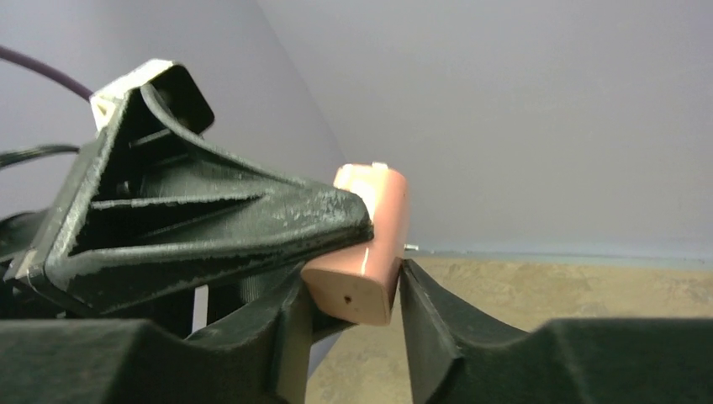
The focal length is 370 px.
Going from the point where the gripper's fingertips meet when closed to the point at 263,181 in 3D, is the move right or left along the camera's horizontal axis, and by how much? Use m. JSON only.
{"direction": "left", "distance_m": 0.030}

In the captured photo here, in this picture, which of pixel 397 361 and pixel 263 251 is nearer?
pixel 263 251

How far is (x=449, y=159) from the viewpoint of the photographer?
606 millimetres

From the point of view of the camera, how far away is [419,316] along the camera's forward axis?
8.6cm

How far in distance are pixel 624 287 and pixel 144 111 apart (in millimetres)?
554

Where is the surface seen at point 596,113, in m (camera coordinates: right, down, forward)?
(0.284, -0.114, 0.441)

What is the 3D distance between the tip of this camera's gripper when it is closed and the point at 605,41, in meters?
0.415

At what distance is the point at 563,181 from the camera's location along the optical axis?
51.6 centimetres

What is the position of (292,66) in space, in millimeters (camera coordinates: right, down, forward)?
(-132, -261, 676)

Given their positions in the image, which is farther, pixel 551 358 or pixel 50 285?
pixel 50 285

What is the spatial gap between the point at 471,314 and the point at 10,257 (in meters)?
0.154

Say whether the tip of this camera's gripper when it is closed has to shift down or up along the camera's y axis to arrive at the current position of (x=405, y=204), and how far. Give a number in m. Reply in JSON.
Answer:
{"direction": "up", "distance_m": 0.027}

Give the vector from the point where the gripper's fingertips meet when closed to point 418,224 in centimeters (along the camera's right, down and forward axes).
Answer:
(11.3, 1.0, 59.5)

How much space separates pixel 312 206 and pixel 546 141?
0.479 metres

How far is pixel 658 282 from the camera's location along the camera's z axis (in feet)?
1.479

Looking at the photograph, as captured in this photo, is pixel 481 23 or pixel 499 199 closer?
pixel 481 23

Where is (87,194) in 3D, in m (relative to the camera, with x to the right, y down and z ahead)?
(-0.081, -0.004, 0.106)

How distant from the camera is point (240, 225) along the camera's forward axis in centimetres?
10.6

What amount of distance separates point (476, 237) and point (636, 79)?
0.352 meters

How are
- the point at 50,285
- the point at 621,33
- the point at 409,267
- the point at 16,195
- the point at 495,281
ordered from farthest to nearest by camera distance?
1. the point at 495,281
2. the point at 16,195
3. the point at 621,33
4. the point at 409,267
5. the point at 50,285

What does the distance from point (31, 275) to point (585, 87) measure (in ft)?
1.679

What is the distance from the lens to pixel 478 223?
0.650 m

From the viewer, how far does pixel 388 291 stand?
0.368ft

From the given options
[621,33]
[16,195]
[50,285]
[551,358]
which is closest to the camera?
[551,358]

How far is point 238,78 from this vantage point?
60.2 cm

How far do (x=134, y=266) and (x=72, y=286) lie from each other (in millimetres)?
17

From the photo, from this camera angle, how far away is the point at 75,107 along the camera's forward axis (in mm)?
449
